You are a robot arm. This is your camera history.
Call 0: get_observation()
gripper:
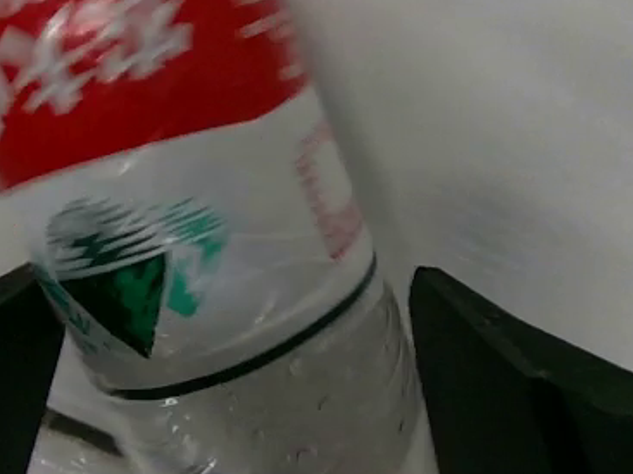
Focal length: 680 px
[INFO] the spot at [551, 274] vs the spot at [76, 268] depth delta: 0.069m
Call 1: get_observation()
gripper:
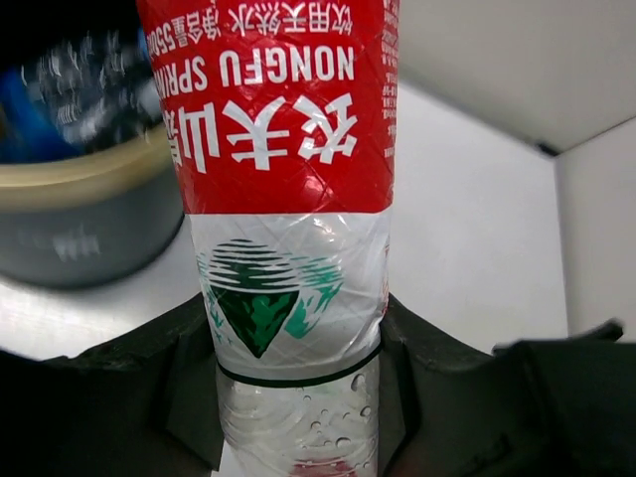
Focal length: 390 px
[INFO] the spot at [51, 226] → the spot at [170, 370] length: 0.205m
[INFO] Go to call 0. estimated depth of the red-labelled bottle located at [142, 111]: 0.098m
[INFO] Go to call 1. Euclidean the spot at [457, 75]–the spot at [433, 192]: 0.233m
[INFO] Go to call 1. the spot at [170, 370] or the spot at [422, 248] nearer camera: the spot at [170, 370]
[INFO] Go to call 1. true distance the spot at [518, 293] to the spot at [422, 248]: 0.206m
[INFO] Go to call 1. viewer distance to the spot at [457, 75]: 0.703m
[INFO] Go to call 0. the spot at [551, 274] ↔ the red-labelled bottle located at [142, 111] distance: 0.117m
